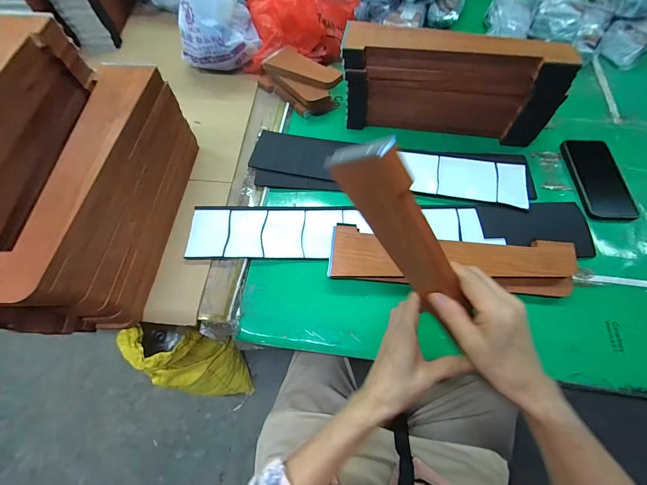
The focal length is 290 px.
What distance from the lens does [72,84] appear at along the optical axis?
1.262ft

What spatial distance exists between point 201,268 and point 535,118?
61.9 centimetres

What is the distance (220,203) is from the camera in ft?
1.691

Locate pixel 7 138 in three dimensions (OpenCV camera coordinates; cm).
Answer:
(-34.0, -11.2, 30.9)

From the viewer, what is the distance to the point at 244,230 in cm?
48.6

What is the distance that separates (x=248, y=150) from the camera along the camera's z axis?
0.574 metres

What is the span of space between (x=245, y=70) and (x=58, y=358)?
119.8cm

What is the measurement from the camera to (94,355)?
104.3cm

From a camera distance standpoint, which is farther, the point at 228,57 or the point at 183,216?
the point at 228,57

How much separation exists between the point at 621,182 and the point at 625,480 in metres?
0.482

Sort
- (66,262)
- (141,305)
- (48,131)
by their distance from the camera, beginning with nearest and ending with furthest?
(66,262)
(48,131)
(141,305)

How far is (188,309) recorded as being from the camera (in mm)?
446

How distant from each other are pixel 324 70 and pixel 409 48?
0.590 feet

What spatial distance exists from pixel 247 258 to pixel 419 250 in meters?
0.300

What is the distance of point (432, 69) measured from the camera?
480 millimetres

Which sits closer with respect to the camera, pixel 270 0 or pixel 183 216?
pixel 183 216

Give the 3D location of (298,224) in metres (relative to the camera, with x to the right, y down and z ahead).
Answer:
(-0.042, -0.030, 0.489)

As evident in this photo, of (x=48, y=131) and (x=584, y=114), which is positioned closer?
(x=48, y=131)

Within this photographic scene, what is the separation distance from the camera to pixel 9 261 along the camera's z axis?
0.291 m

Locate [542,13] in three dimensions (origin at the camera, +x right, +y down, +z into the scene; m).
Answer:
(0.437, -0.457, 0.576)

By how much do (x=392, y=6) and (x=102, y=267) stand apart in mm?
820

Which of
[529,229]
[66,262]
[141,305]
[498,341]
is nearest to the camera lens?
[498,341]

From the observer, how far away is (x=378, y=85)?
507mm
